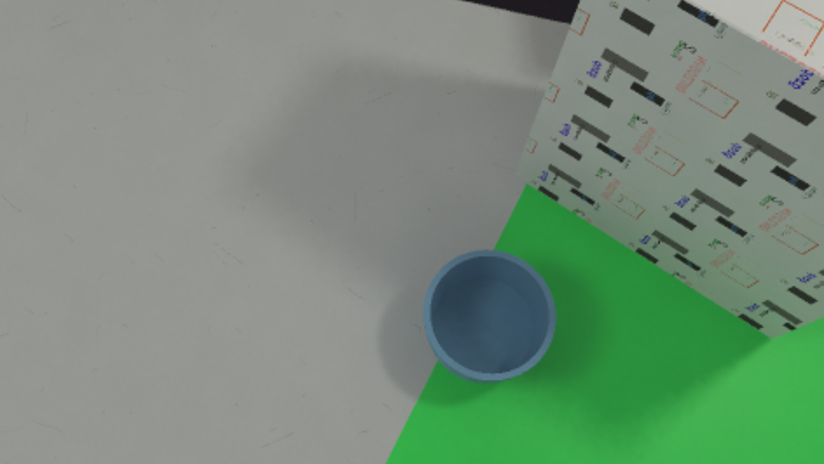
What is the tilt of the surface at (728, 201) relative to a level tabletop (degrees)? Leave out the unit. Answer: 90
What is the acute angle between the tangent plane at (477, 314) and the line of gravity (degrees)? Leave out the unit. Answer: 90
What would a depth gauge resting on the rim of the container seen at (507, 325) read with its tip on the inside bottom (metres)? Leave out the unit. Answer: 0.038
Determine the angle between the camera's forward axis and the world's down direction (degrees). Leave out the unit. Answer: 17
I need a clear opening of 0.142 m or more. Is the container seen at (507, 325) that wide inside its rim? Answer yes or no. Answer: no
